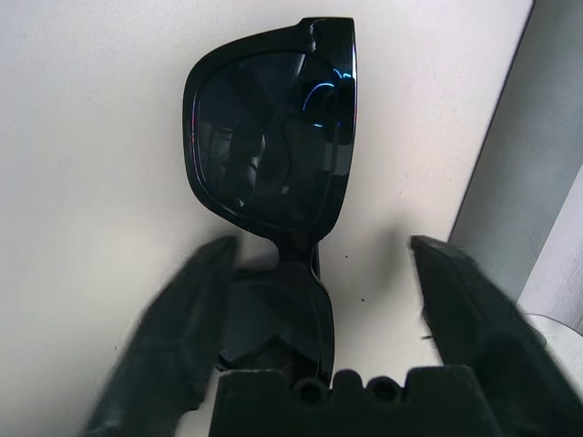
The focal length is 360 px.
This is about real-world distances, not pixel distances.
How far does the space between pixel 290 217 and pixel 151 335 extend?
2.25 inches

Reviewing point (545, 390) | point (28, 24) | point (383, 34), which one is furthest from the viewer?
point (383, 34)

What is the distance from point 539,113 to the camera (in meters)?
0.12

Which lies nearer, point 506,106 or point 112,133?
point 112,133

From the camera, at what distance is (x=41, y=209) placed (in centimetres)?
11.4

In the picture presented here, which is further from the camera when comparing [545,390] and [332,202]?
[332,202]

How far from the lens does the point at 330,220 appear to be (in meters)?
0.12

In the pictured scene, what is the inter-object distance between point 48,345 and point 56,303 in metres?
0.02

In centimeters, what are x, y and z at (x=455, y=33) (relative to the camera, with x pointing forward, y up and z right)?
(12.1, 6.2, 5.7)

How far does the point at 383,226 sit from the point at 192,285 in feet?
0.27

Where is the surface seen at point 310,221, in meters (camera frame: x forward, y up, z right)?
(0.120, -0.002, 0.008)

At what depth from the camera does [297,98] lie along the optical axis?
0.353 feet

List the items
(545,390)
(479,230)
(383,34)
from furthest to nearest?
(479,230), (383,34), (545,390)

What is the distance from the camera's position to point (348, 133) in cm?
11.2

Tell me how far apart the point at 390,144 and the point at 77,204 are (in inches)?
4.29

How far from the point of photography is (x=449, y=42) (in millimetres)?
121

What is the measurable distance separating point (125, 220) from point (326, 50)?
0.276ft

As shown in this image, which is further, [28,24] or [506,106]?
[506,106]

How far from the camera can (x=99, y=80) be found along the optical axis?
103 mm

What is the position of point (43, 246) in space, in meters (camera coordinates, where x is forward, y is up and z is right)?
(0.119, -0.010, -0.081)

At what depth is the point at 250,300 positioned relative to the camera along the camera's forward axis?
134 mm

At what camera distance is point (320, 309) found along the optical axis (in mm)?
133

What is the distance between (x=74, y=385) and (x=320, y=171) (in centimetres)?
13.1
